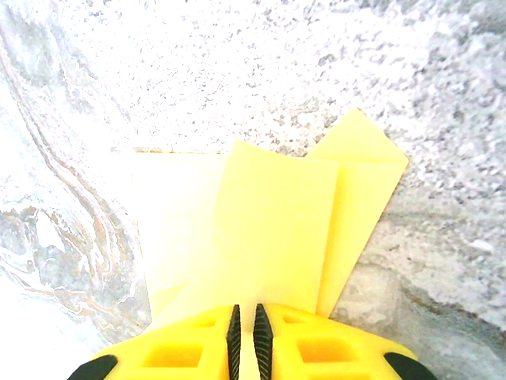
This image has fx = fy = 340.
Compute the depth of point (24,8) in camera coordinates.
around 11.8 cm
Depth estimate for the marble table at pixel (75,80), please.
around 11.2 cm
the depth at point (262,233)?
around 8.8 cm
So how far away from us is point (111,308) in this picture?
around 13.6 cm
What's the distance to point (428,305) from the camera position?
around 6.9 cm
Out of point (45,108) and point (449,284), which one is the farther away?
point (45,108)
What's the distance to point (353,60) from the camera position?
around 6.6 cm
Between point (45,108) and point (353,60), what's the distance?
around 11.7 cm
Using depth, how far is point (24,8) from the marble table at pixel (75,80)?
around 3.6 cm
